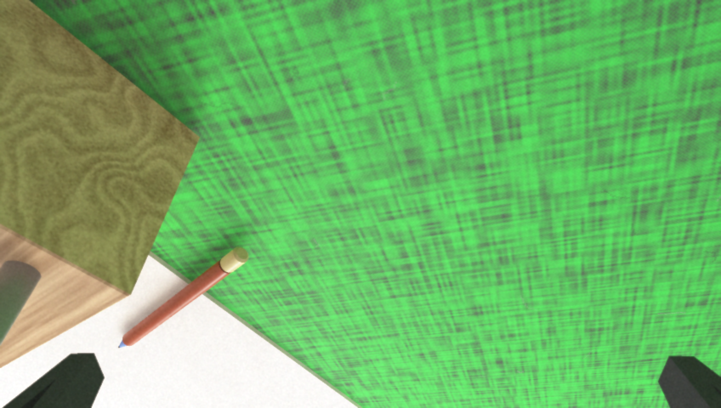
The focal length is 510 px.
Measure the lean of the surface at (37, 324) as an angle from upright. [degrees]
90 degrees.

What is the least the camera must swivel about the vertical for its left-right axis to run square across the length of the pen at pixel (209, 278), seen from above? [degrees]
40 degrees.

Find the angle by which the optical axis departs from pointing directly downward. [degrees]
46 degrees.

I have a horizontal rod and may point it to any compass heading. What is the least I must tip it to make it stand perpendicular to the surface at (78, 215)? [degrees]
0 degrees.

